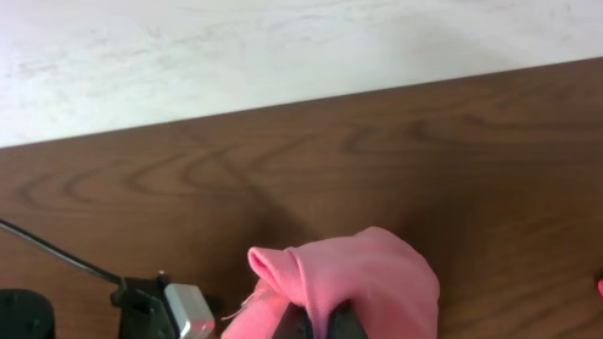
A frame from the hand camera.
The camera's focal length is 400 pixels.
> What is the depth value of the spot at 156,244?
[a] 104.7 cm
[b] 202.8 cm
[c] 54.0 cm
[c] 54.0 cm
> Which one's further back, the spot at 575,37 or the spot at 177,143?
[a] the spot at 575,37
[b] the spot at 177,143
[b] the spot at 177,143
> 100 cm — is the spot at 46,209 closer than that to the camera?
[a] Yes
[b] No
[a] Yes
> 100 cm: is the spot at 536,168 farther than that from the camera?
[a] Yes
[b] No
[b] No
